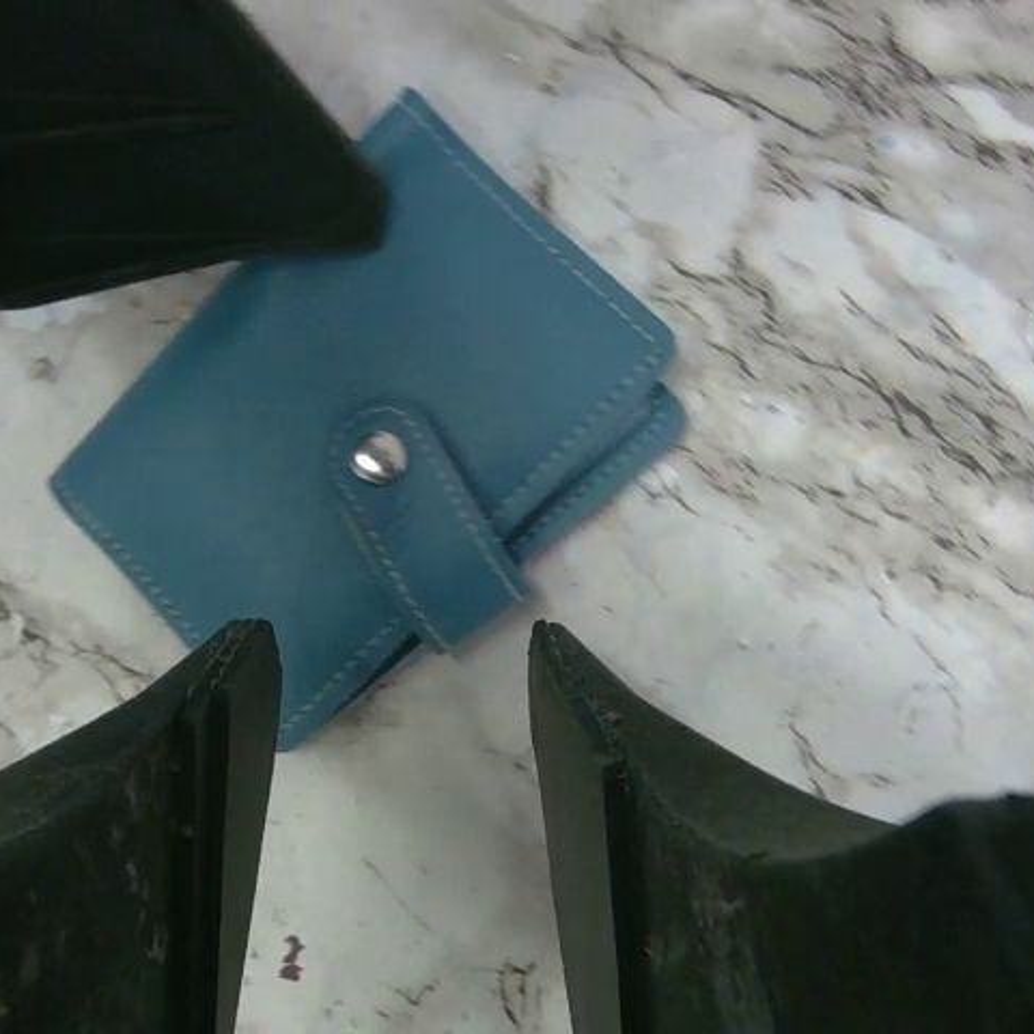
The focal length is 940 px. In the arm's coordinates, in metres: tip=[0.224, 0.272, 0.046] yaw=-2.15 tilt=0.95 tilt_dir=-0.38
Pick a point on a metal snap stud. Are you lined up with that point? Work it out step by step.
Metal snap stud: at (378, 462)
Where the gripper would land, going straight down: (432, 632)
Offset right in the image ≈ -0.008 m
Offset up in the image ≈ 0.031 m
Image right, in the arm's axes = (cos(yaw), sin(yaw)) = (cos(-2.15), sin(-2.15)) = (-0.547, -0.837)
Image up, in the arm's axes = (-sin(yaw), cos(yaw)) = (0.837, -0.547)
Move = offset right × image right + offset up × image up = -0.008 × (-0.547, -0.837) + 0.031 × (0.837, -0.547) = (0.030, -0.010) m
Goal = tip + move = (0.224, 0.272) + (0.030, -0.010) = (0.254, 0.262) m
Length of the move = √(0.030² + (-0.010)²) = 0.032 m
Lined up (within 0.02 m)? 0.032 ≥ 0.02, so no
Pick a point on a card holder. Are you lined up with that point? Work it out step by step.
Card holder: at (403, 403)
Where the gripper would land, going straight down: (432, 632)
Offset right in the image ≈ -0.004 m
Offset up in the image ≈ 0.041 m
Image right, in the arm's axes = (cos(yaw), sin(yaw)) = (cos(-2.15), sin(-2.15)) = (-0.547, -0.837)
Image up, in the arm's axes = (-sin(yaw), cos(yaw)) = (0.837, -0.547)
Move = offset right × image right + offset up × image up = -0.004 × (-0.547, -0.837) + 0.041 × (0.837, -0.547) = (0.037, -0.019) m
Goal = tip + move = (0.224, 0.272) + (0.037, -0.019) = (0.261, 0.253) m
Length of the move = √(0.037² + (-0.019)²) = 0.042 m
Lined up (within 0.02 m)? 0.042 ≥ 0.02, so no
